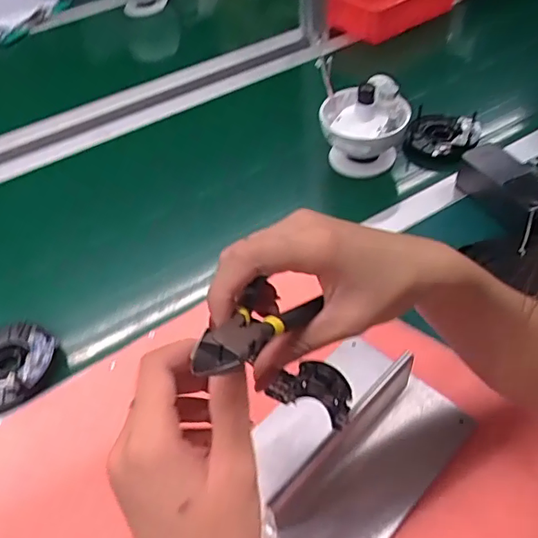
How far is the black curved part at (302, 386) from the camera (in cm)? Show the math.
Edges: (278, 376), (350, 411)
True size ~ 4.9 cm
Size in pixels = sqrt((350 - 278)**2 + (411 - 376)**2) = 80 px
Focal length ~ 520 px
Depth = focal length * true size / size in pixels = 520 * 4.9 / 80 = 31.9 cm
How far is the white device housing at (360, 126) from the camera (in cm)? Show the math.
Edges: (372, 75), (372, 177)
True size ~ 14.5 cm
Size in pixels = 177 - 75 = 102 px
Depth = focal length * true size / size in pixels = 520 * 14.5 / 102 = 73.9 cm
